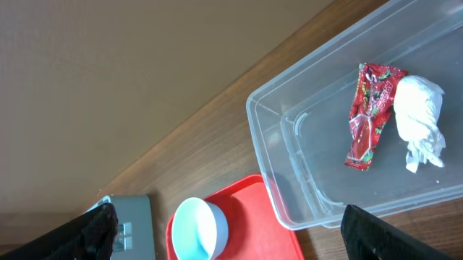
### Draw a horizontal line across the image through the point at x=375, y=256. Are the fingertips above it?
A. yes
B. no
A

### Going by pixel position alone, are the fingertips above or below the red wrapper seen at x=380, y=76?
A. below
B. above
A

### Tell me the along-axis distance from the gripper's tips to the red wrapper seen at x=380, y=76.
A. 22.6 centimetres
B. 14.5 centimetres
A

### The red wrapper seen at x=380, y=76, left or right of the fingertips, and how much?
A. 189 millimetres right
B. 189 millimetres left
A

